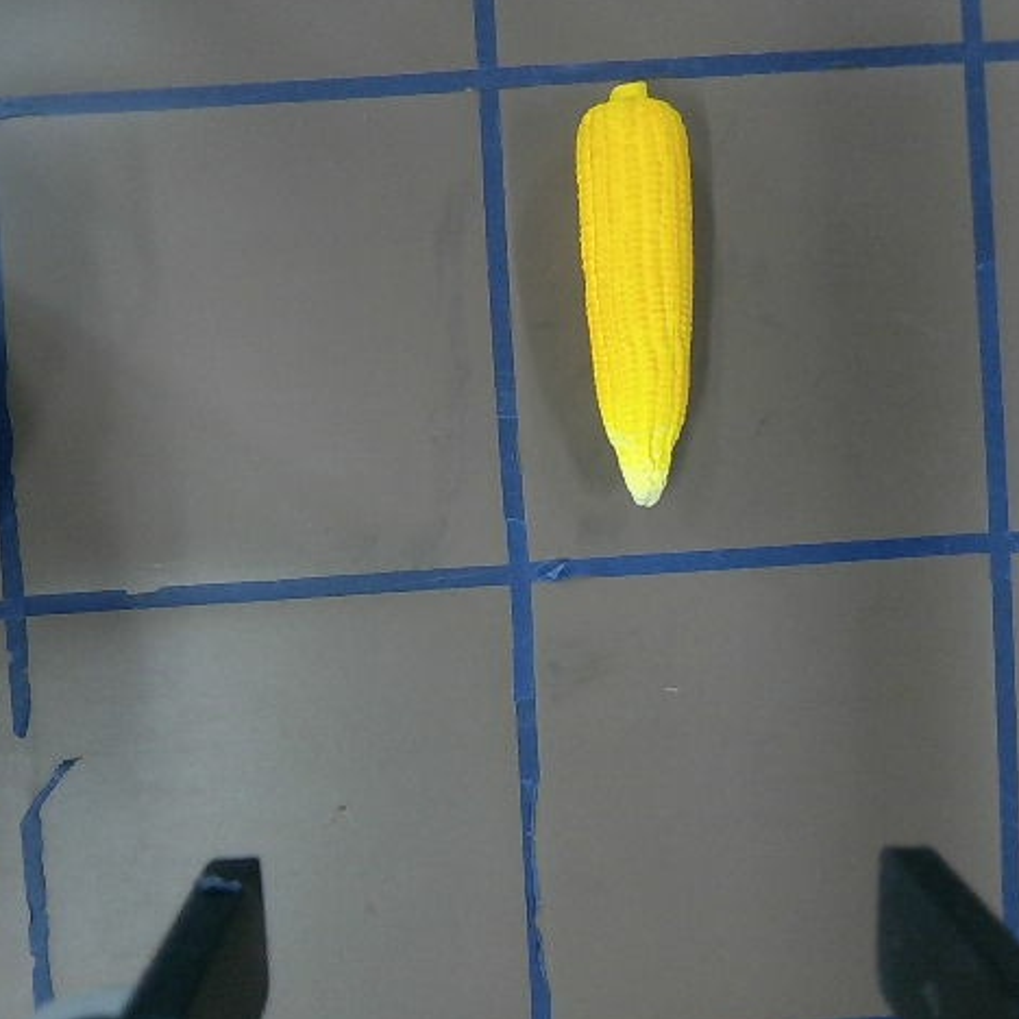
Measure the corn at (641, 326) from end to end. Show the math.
Actual size ≈ 19.0 cm
Endpoints: (629, 83), (650, 505)
Size in pixels = √((650 − 629)² + (505 − 83)²) = 423 px
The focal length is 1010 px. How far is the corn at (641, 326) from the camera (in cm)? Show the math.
Depth = focal length × actual size / size in pixels = 1010 × 19.0 / 423 = 45.4 cm
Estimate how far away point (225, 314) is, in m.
0.484
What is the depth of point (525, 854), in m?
0.495
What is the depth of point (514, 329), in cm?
48.7
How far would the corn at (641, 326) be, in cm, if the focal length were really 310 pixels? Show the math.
Depth = focal length × actual size / size in pixels = 310 × 19.0 / 423 = 13.9 cm
